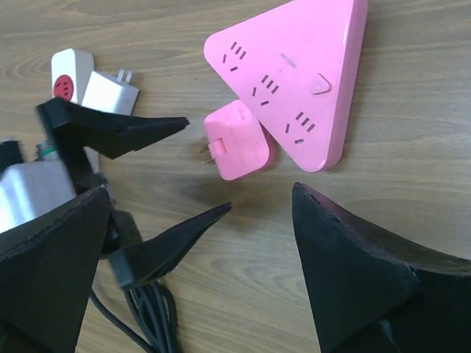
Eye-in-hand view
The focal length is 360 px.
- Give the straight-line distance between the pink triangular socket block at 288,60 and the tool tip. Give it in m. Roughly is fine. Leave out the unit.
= 0.16
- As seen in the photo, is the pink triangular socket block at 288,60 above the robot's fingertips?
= yes
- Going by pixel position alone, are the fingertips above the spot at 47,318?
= yes
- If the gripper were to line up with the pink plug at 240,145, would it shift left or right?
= right
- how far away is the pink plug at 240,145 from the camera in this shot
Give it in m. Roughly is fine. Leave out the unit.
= 0.32
